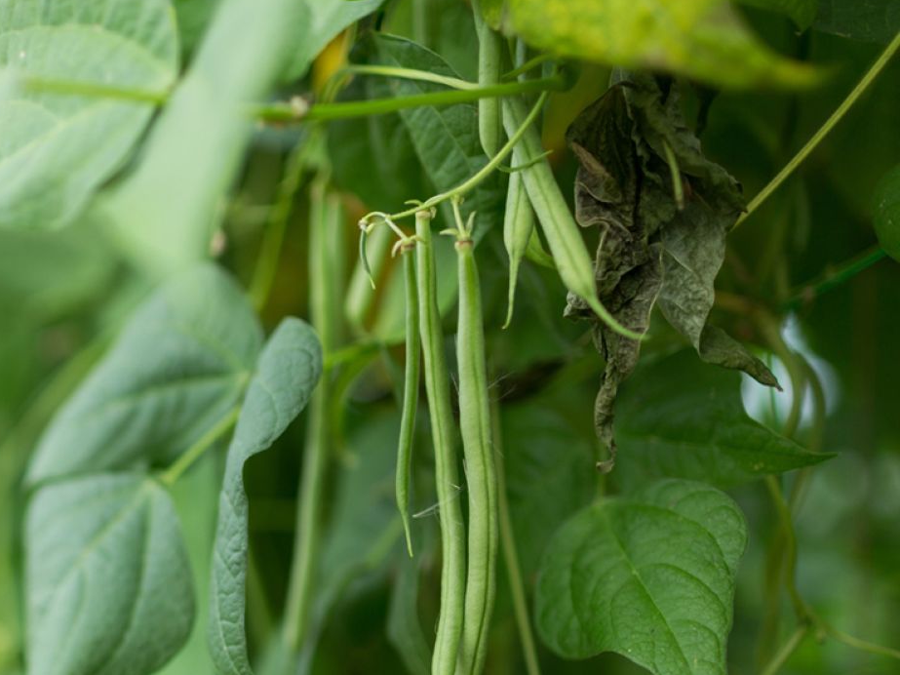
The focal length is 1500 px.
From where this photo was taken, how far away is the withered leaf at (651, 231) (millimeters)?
Approximately 371 millimeters.

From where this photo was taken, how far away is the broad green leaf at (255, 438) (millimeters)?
Approximately 394 millimeters.

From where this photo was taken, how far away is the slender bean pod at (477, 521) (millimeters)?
Approximately 364 millimeters.

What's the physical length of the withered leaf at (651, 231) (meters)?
About 0.097 meters.

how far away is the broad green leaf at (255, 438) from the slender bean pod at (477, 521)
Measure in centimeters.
Close to 6.7 centimeters.

